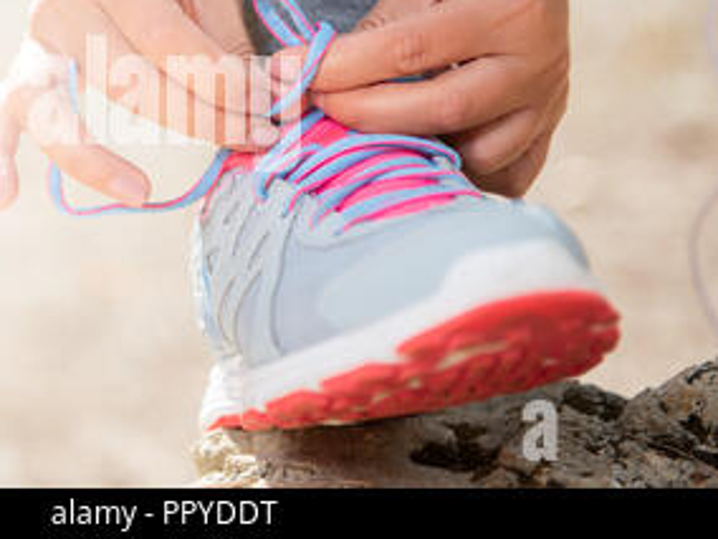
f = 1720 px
How far away from the viewer does the gray sneaker near (x=380, y=284) sit (mm)? Just the number.
745
What's the depth to the white midsole near (x=398, y=327) (mm)? Just the number.
724
If I'm looking through this camera, how far away is the point at (x=304, y=234) (mm)? Just the number.
802
How much farther from the viewer is the point at (x=241, y=13) than the shoe sole near (x=451, y=365) (mm)? Just the number.
146
If I'm looking through this camera, how far away is the point at (x=388, y=266) (mm)? Just the number.
749
How far is the point at (x=436, y=322) from me, looking through this camera (mm)? Just the number.
715
